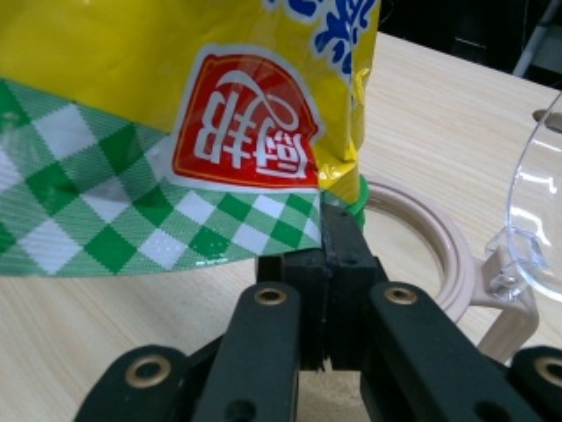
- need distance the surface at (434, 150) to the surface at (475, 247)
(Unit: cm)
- about 11.6 cm
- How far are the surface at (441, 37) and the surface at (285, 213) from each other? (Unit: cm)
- about 187.6 cm
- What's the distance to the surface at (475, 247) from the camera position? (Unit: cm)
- about 26.9 cm
